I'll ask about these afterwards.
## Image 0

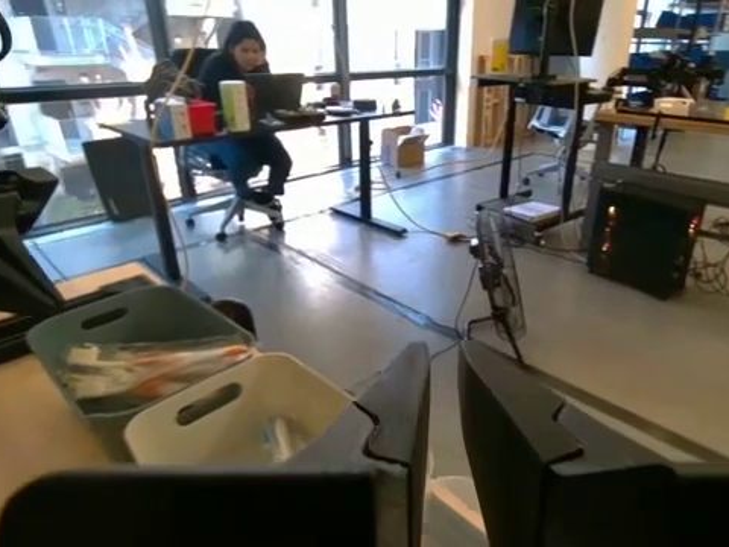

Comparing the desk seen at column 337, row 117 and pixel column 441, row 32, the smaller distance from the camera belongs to the desk seen at column 337, row 117.
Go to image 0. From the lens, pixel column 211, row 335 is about 1.7 ft away.
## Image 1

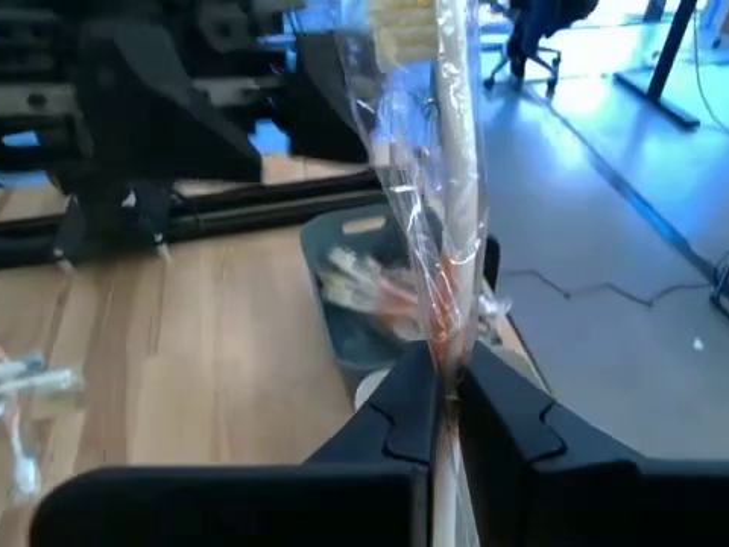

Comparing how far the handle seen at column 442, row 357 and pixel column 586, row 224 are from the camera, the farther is pixel column 586, row 224.
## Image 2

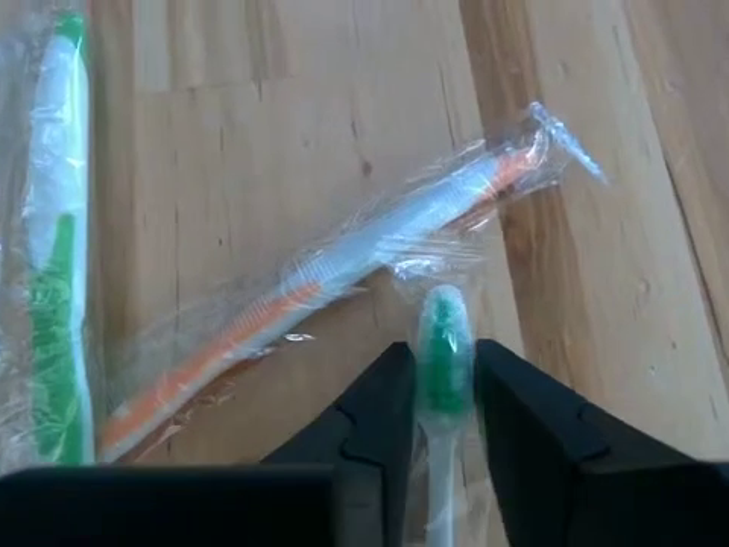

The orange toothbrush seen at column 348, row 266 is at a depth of 0.4 ft.
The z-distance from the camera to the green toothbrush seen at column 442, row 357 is 0.3 ft.
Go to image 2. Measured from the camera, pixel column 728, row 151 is 0.4 ft away.
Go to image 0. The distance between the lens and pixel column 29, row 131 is 10.3 ft.
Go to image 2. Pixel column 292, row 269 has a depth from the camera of 0.4 ft.
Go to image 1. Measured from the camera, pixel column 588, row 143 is 8.0 ft away.
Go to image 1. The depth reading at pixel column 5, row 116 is 0.6 ft.
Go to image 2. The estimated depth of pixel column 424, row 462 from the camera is 0.3 ft.
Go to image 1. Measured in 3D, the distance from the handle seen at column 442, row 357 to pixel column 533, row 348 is 5.0 ft.
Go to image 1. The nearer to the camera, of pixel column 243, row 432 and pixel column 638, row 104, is pixel column 243, row 432.
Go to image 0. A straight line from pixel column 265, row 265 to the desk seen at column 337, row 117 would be 3.0 ft long.
